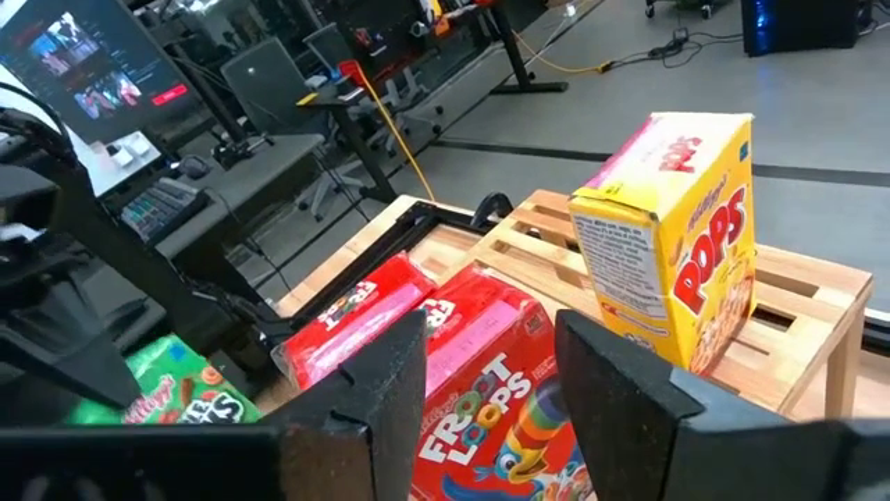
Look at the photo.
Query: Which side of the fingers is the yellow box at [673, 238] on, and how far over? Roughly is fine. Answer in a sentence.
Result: The side-to-side move that centers the gripper on the yellow box is 7 cm to the right.
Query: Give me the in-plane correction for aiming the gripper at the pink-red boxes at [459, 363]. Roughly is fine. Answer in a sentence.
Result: To aim the arm at the pink-red boxes, jog it 1 cm to the left and 3 cm down.
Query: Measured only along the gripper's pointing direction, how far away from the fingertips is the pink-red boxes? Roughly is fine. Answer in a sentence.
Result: Counting only the direction the gripper points, the pink-red boxes are ahead of the jaw tips by 3 cm.
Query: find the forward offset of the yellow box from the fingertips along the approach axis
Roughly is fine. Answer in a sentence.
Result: The forward offset of the yellow box from the gripper's fingertips along the approach axis is 6 cm.
